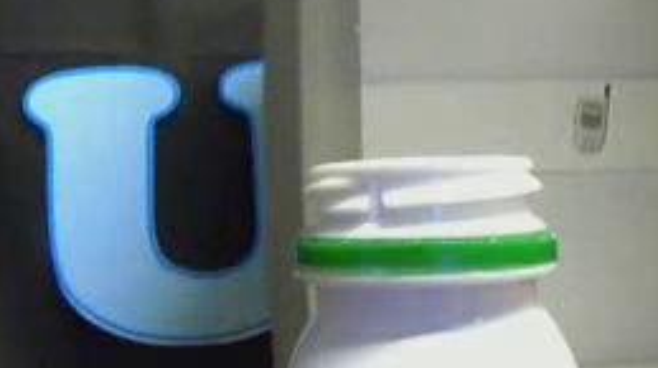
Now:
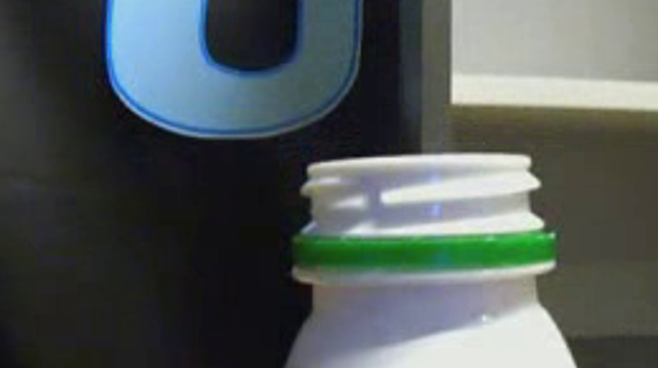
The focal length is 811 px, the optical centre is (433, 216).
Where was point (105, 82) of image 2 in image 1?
[54, 285]
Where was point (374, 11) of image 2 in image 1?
hidden
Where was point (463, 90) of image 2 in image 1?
out of view
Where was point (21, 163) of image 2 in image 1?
out of view
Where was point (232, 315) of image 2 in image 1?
out of view
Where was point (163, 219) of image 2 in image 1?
out of view
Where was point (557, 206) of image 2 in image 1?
out of view
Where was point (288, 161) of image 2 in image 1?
out of view
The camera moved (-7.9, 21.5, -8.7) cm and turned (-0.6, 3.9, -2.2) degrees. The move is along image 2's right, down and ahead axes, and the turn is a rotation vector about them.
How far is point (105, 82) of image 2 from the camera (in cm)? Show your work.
Same point in image 1: (54, 285)
Lens distortion: too large to triangulate
Depth by eye ≈ 79.1 cm
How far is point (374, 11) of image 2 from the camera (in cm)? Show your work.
Same point in image 1: hidden, so can't triangulate
Depth by eye ≈ 84.0 cm
